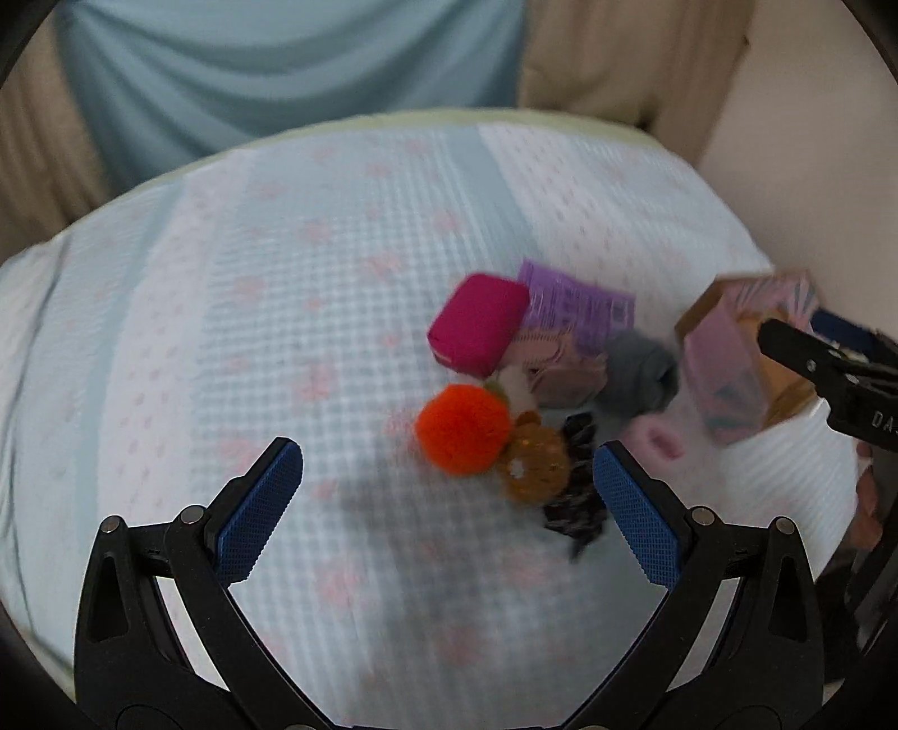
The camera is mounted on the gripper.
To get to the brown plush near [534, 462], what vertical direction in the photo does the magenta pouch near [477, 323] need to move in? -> down
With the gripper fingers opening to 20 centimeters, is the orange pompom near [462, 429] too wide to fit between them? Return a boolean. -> false
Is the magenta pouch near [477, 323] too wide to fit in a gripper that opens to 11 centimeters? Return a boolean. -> false
